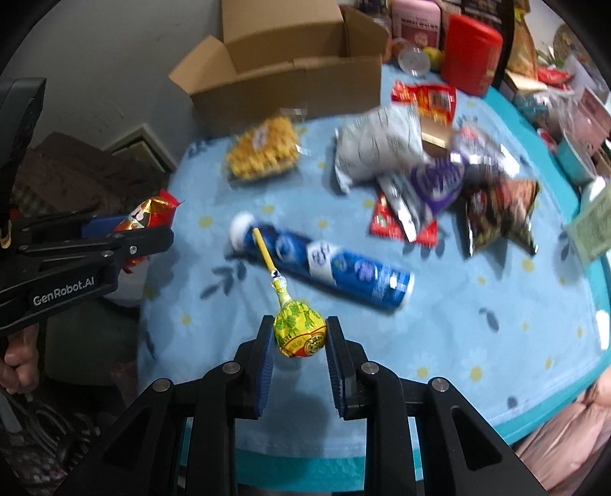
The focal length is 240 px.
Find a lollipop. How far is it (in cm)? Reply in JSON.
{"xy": [300, 329], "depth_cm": 10.2}
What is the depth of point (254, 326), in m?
0.176
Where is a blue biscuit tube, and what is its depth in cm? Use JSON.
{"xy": [382, 285], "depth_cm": 14.9}
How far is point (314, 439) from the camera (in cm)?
13.3
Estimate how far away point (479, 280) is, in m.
0.160
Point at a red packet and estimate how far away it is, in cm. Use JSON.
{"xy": [435, 100], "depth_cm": 20.7}
